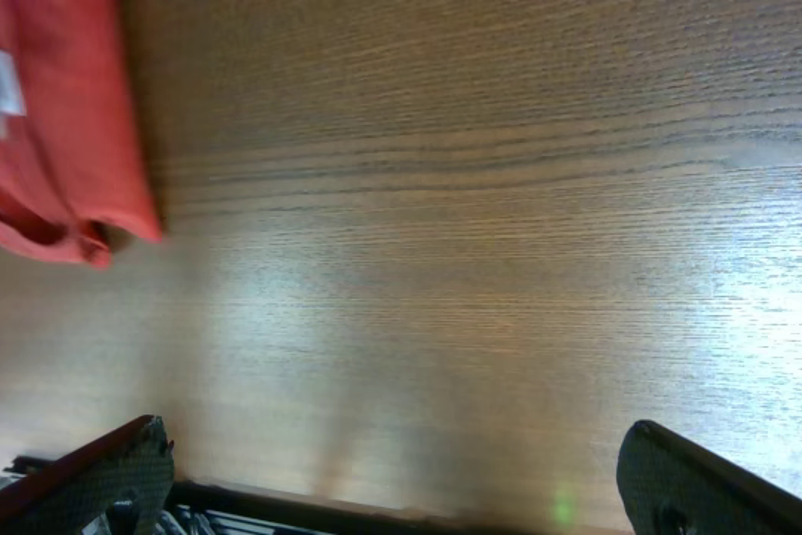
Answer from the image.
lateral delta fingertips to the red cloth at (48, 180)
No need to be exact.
left: 21 cm
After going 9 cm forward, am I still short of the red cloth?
yes
